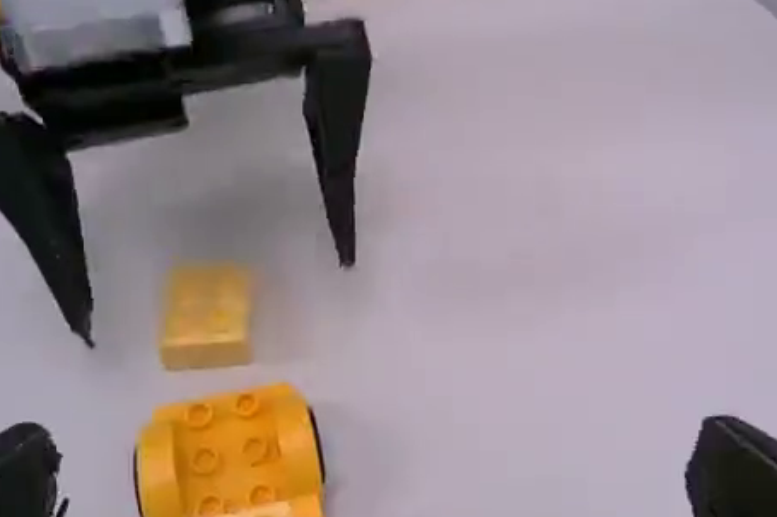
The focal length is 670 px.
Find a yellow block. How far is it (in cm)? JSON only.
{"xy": [205, 333], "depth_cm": 25.5}
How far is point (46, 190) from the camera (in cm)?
22.1
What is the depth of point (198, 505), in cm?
20.5
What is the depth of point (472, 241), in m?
0.312
